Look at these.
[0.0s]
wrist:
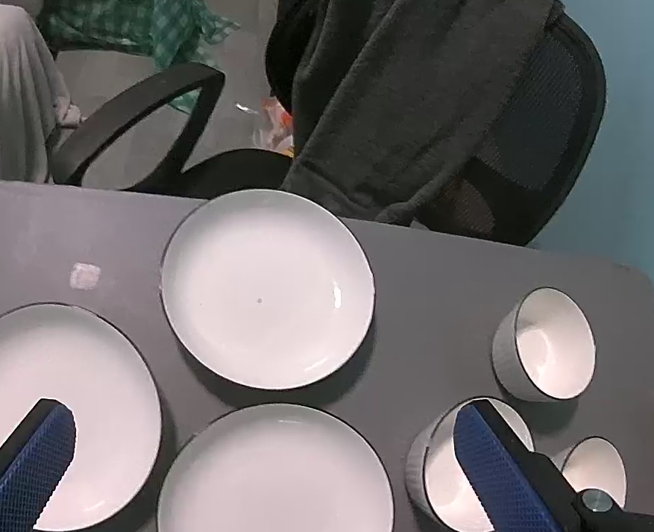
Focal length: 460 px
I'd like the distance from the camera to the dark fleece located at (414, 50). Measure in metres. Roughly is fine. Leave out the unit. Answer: 0.48
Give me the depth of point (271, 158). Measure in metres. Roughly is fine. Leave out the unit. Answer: 0.68
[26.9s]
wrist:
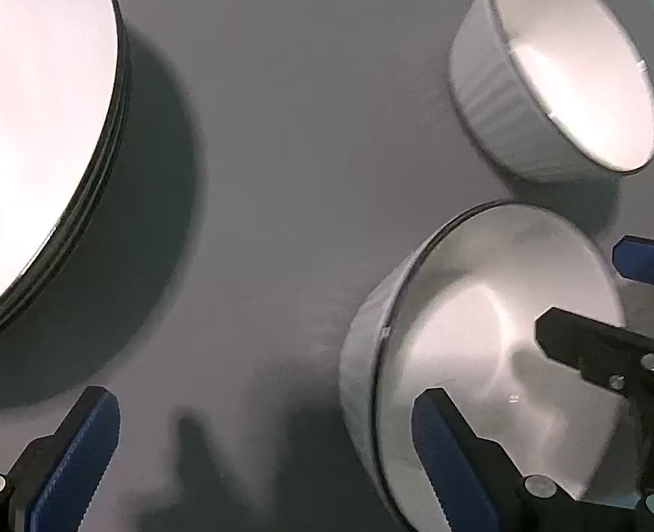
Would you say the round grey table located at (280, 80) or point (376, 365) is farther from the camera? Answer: round grey table located at (280, 80)
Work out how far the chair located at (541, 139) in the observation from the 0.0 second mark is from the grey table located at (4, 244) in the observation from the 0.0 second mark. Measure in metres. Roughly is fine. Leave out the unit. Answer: 0.55
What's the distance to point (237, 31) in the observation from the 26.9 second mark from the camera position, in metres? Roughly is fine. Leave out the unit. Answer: 0.17
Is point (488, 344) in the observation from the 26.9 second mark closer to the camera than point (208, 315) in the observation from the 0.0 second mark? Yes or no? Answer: Yes
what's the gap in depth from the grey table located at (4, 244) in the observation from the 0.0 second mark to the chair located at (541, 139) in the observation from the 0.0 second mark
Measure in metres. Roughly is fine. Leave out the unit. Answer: 0.16
